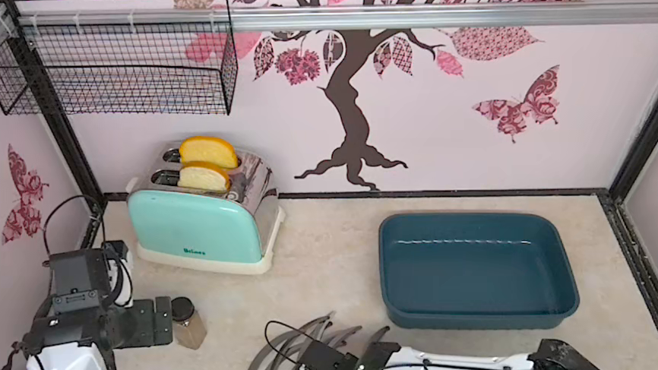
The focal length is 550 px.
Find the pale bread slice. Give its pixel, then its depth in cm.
(194, 176), 100.4 cm
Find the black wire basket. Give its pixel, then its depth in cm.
(42, 71), 99.4 cm
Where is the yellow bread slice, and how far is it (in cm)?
(210, 150), 102.7 cm
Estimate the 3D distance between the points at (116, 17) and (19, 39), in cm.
17.0
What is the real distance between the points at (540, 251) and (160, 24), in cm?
83.1
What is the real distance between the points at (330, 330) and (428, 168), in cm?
45.7
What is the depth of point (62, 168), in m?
1.158
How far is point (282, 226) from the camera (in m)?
1.152
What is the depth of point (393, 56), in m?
1.032
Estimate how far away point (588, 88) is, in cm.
110.0
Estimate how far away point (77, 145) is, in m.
1.152
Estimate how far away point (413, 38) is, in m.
1.007
